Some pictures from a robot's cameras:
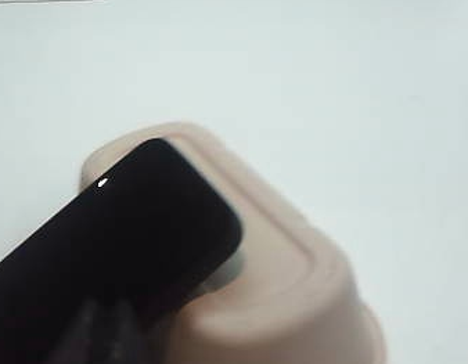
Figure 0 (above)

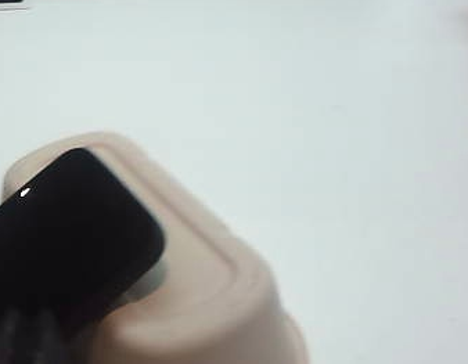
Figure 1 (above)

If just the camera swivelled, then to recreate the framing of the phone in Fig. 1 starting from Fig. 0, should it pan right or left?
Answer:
right
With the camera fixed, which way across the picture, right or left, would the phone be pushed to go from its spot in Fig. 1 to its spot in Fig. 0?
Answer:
right
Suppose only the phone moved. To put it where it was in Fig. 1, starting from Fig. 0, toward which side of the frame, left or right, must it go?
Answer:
left
